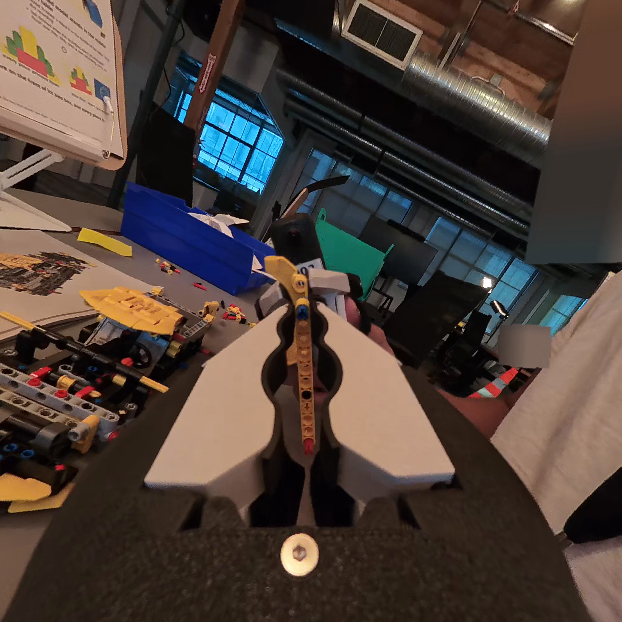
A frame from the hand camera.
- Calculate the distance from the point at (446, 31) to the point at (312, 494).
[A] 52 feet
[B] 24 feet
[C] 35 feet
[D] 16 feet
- D
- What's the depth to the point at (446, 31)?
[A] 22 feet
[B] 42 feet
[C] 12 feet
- C
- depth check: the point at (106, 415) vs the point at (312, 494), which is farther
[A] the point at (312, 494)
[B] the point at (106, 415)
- A
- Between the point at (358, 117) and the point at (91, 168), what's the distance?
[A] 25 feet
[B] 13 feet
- B
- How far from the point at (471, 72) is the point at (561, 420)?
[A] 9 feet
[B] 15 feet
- B
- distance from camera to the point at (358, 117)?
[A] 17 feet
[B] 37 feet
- A
